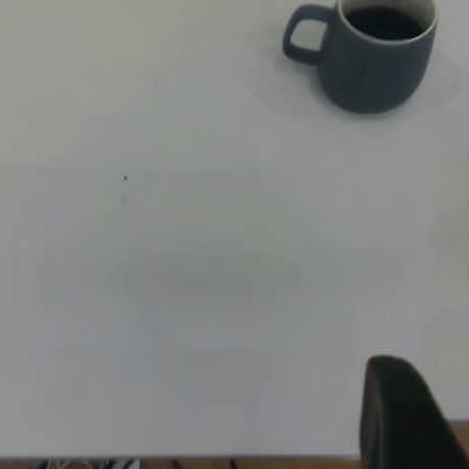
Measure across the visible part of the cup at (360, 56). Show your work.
Actual size ≈ 13.1 cm
Opposite edges: (287, 56), (429, 56)
Size in the image = 429 − 287 = 142 px
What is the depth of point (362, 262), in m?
0.517
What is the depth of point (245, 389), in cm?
47.2
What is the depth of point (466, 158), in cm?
56.0
